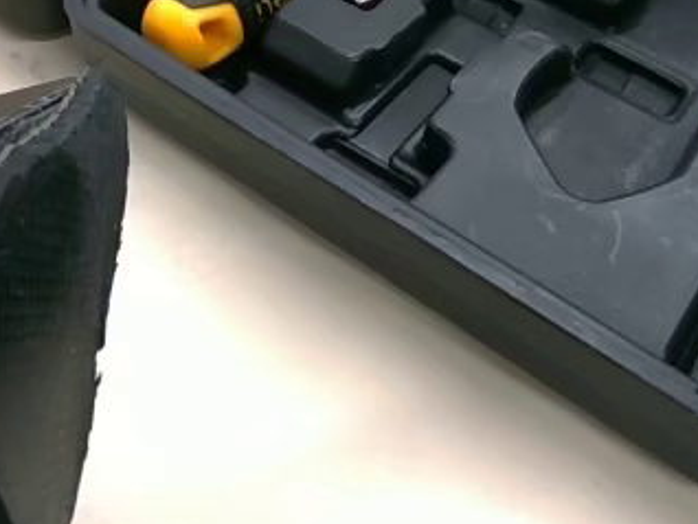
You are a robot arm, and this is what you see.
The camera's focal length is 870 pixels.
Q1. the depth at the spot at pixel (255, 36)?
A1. 20.1 cm

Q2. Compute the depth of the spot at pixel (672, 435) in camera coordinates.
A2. 15.1 cm

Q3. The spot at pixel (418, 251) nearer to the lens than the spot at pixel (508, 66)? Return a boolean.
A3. true

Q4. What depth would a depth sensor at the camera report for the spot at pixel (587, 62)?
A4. 21.5 cm

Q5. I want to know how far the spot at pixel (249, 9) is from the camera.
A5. 19.6 cm

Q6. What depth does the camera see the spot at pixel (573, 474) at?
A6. 17.1 cm

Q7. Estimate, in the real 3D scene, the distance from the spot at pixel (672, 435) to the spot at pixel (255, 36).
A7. 12.5 cm

